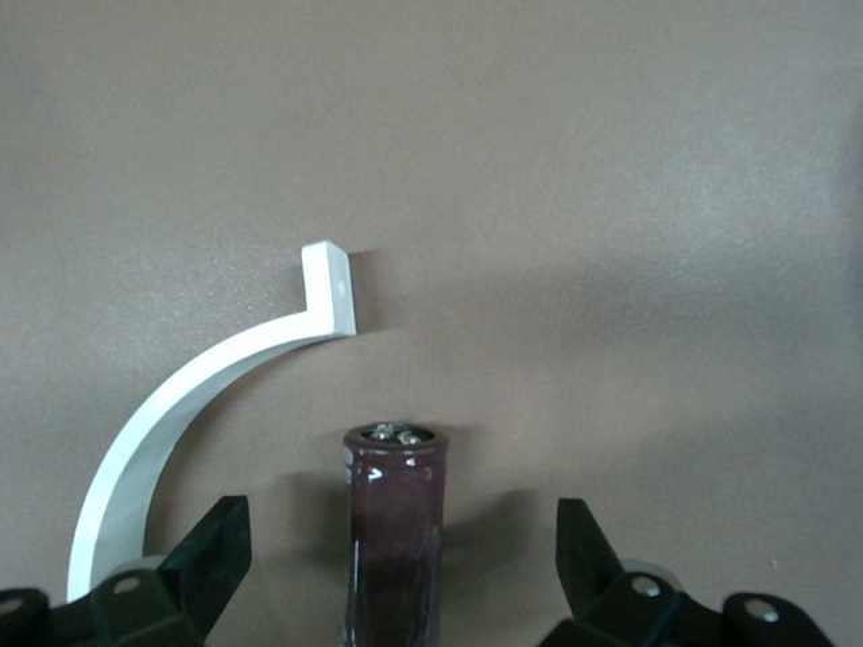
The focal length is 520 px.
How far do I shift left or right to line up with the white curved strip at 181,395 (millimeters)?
left: 58 mm
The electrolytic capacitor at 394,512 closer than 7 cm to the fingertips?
yes
